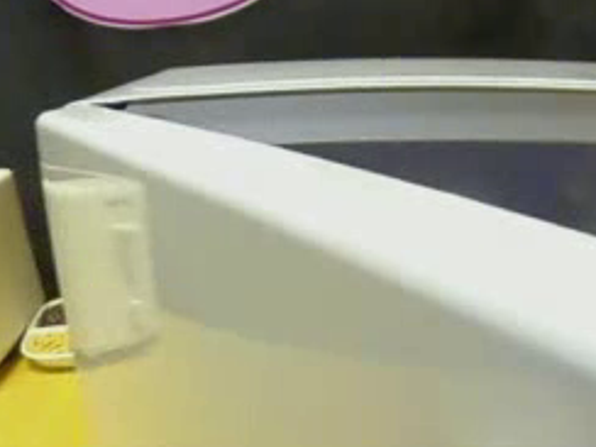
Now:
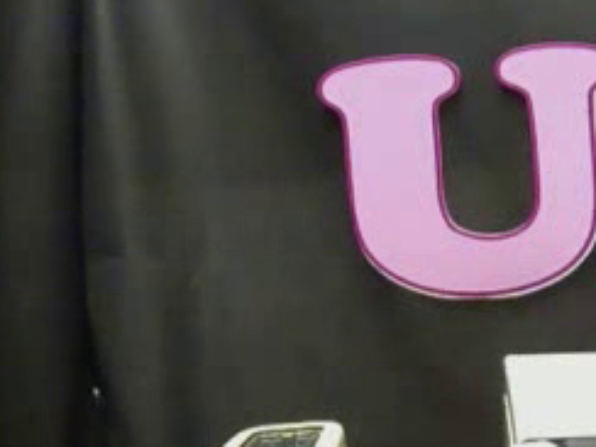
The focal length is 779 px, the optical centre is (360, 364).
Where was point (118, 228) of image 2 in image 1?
out of view
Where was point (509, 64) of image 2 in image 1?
out of view
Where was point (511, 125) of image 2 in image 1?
out of view
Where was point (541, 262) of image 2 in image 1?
out of view
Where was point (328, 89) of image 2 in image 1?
out of view
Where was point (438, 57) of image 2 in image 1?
out of view
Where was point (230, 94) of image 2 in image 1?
out of view
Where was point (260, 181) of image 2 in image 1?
out of view
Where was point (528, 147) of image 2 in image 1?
out of view
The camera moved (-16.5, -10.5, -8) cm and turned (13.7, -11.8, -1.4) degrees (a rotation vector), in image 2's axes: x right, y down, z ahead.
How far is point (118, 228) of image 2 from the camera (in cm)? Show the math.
Same point in image 1: out of view, so can't triangulate
Depth by eye ~ 86.3 cm
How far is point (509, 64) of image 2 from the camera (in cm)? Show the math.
Same point in image 1: out of view, so can't triangulate
Depth by eye ~ 77.5 cm
